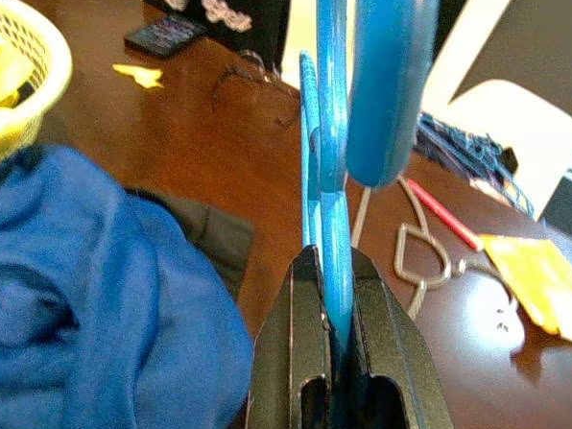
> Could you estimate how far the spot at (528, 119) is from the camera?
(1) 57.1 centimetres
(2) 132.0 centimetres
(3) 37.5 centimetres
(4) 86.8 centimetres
(4)
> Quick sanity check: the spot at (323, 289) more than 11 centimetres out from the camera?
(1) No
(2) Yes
(1)
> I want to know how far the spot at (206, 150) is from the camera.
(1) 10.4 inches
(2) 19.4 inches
(2)
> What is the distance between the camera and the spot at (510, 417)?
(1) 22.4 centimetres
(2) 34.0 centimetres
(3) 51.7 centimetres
(2)
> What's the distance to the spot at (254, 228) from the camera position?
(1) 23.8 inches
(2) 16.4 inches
(2)
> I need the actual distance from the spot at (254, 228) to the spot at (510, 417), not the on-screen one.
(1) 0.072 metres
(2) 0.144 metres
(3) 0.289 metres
(3)
